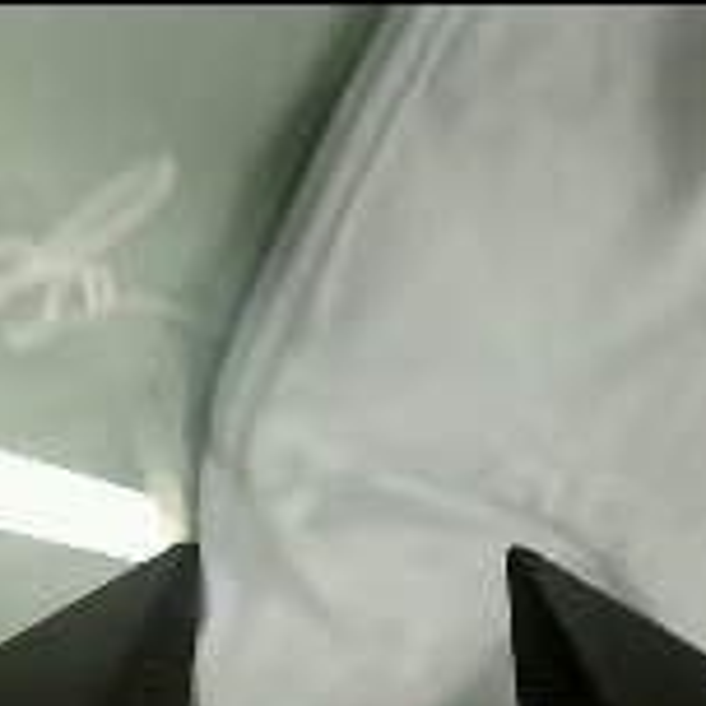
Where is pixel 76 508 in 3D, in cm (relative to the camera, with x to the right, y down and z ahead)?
(-5.8, 3.3, 23.5)

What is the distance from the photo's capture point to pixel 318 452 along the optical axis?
0.871ft

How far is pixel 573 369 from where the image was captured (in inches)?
11.69

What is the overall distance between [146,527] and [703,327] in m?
0.168

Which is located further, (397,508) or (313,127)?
(397,508)

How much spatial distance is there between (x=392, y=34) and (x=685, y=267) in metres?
0.123

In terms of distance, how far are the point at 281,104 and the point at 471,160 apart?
0.050m

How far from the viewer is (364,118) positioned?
0.717 ft

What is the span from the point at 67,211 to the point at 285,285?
51mm

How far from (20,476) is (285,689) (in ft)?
0.410

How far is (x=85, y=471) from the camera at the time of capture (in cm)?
23.3

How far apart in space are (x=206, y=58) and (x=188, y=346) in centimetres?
6.0

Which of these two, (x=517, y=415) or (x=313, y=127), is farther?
(x=517, y=415)

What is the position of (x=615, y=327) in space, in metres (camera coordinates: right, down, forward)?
(0.070, -0.007, 0.296)

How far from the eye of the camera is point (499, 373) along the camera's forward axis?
0.926ft

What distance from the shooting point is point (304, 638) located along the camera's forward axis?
1.001 ft

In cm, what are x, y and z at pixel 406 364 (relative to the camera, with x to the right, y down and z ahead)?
(1.3, 0.3, 26.3)

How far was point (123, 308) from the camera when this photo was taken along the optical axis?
215mm

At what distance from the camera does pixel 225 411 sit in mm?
242

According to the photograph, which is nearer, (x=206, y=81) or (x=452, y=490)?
(x=206, y=81)

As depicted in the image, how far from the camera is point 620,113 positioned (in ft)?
0.832
